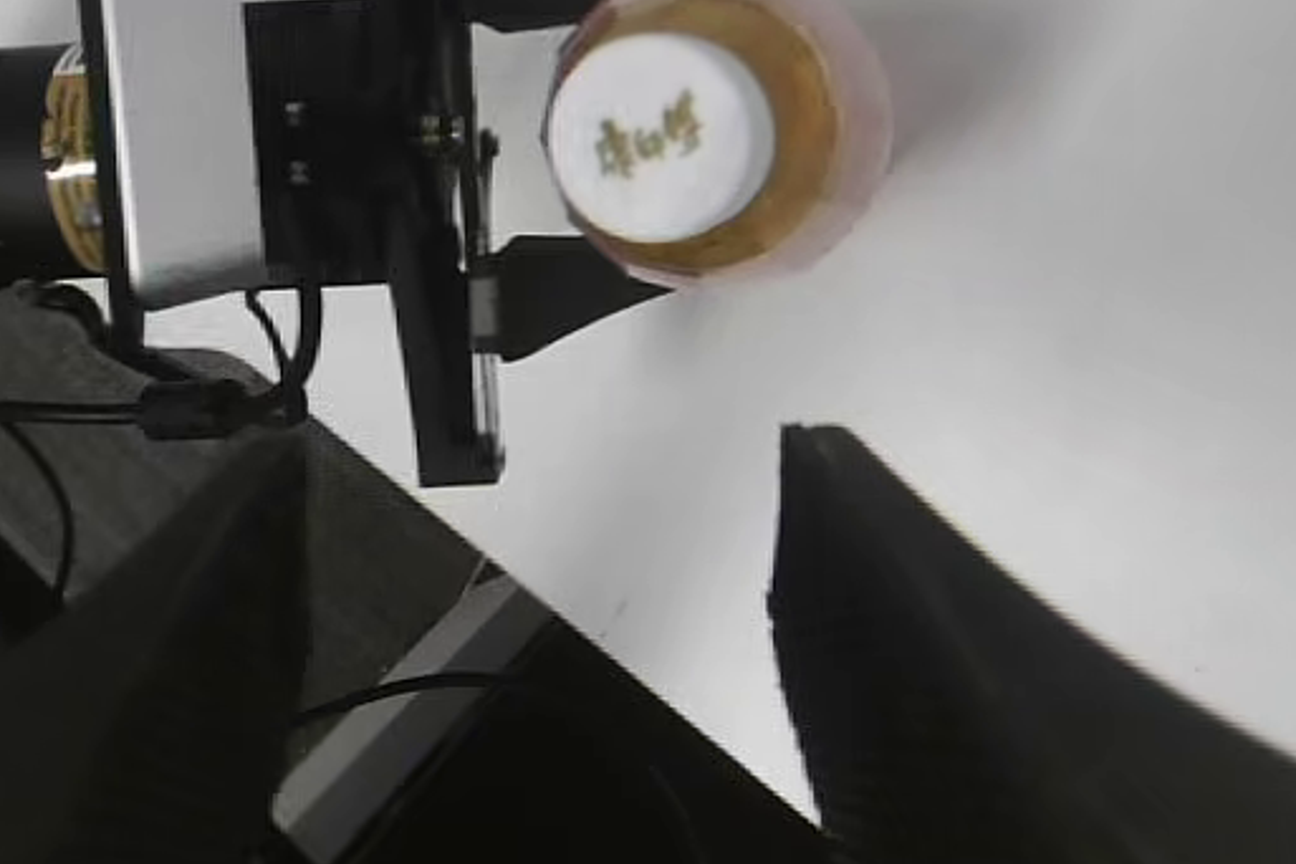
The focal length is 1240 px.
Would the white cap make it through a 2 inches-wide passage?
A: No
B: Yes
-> B: Yes
